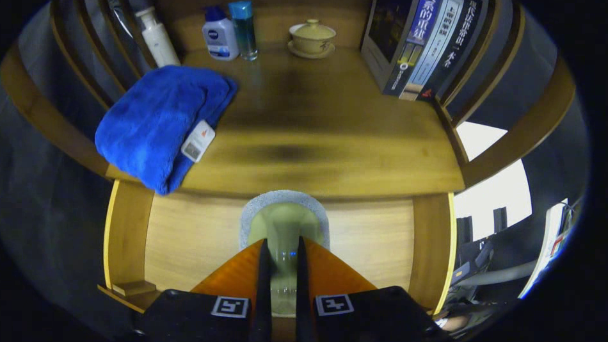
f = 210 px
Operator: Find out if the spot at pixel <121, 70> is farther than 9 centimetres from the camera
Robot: yes
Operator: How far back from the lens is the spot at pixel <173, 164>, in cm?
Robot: 20.2 centimetres
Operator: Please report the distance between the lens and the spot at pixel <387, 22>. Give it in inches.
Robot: 9.1 inches
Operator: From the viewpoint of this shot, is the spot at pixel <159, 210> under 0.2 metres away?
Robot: no
